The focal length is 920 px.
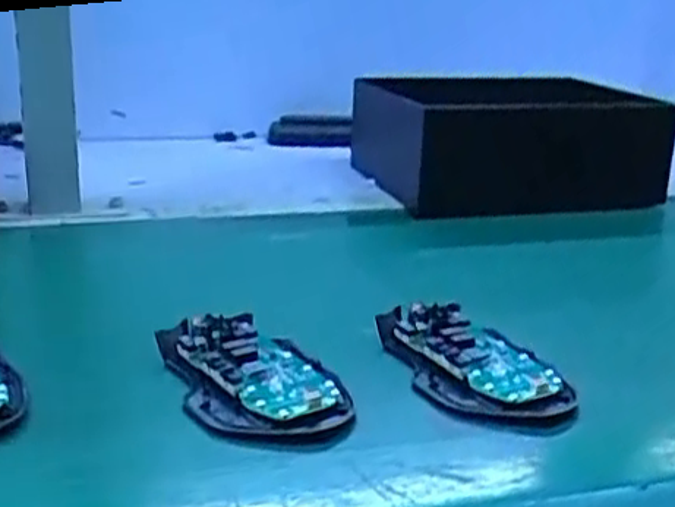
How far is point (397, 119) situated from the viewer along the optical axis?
0.720 m

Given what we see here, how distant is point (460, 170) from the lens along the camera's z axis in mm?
723

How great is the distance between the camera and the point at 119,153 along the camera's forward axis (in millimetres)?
924

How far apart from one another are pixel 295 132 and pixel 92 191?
0.210 metres

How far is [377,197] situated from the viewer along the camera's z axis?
0.758m

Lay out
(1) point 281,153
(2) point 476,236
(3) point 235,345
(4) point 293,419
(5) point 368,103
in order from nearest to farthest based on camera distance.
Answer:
(4) point 293,419, (3) point 235,345, (2) point 476,236, (5) point 368,103, (1) point 281,153

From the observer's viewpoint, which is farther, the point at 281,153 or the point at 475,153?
the point at 281,153

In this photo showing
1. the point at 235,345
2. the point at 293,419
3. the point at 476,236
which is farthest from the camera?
the point at 476,236

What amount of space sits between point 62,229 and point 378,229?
233 mm

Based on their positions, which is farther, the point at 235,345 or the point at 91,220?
the point at 91,220

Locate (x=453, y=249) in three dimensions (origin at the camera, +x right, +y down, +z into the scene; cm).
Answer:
(8.3, -0.3, 65.8)

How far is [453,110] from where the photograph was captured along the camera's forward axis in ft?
2.309

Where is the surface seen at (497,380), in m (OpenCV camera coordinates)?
(0.077, 0.061, 0.442)

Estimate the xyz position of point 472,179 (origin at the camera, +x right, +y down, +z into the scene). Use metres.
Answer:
(0.106, -0.058, 0.728)

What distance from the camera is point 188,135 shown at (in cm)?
94.0

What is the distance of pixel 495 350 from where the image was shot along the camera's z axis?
0.471 m

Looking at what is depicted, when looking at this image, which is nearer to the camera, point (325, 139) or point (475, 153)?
point (475, 153)

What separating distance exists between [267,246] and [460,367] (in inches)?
10.38

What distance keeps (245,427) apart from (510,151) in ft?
1.328

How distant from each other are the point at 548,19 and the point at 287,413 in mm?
675

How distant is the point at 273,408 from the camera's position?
0.405 metres

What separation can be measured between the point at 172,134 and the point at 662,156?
0.478m

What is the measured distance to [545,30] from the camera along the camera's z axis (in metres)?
0.950
